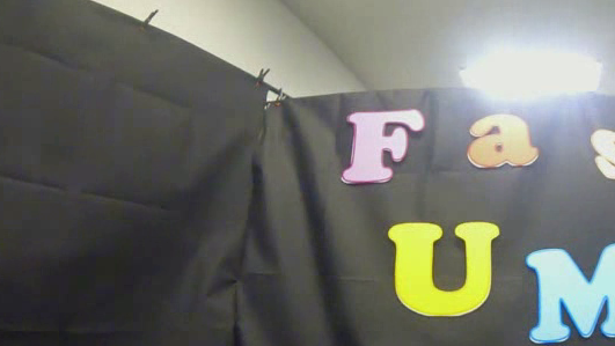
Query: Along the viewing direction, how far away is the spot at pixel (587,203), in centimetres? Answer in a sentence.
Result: From the viewpoint of this photo, the spot at pixel (587,203) is 91.0 cm away.
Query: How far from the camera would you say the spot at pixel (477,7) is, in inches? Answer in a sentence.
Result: From the viewpoint of this photo, the spot at pixel (477,7) is 80.0 in away.
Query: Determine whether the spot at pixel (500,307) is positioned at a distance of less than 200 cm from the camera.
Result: Yes.
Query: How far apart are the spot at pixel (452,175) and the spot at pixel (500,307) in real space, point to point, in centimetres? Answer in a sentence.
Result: Measured in 3D, the distance from the spot at pixel (452,175) to the spot at pixel (500,307) is 50.1 cm.
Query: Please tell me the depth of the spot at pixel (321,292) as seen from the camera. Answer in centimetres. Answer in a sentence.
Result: The spot at pixel (321,292) lies at roughly 106.9 cm from the camera.
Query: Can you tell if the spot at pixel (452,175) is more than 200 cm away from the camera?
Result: No.
